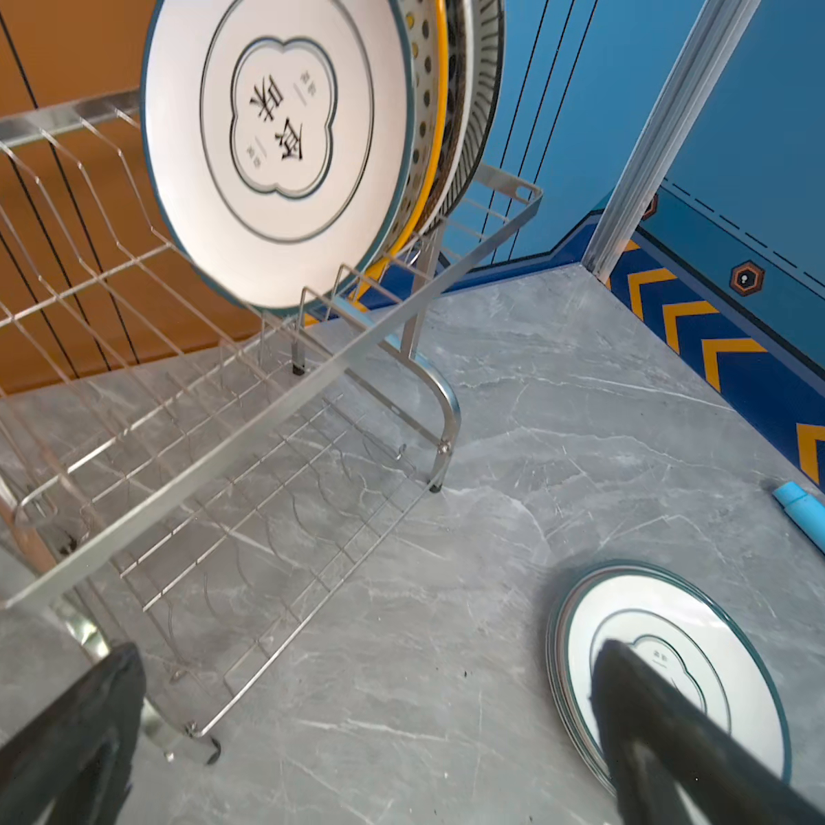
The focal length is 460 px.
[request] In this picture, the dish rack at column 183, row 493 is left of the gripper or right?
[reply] left
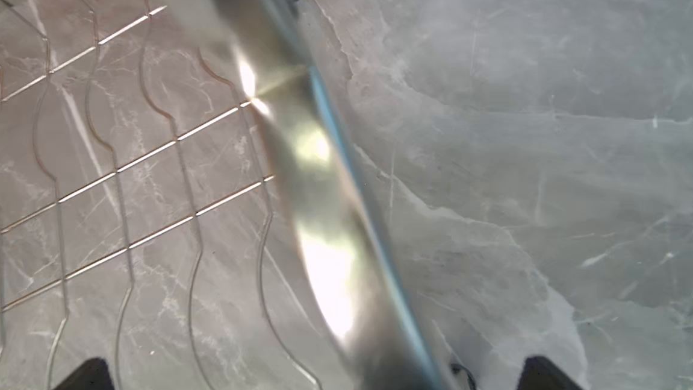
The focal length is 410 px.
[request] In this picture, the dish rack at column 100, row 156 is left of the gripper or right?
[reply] left
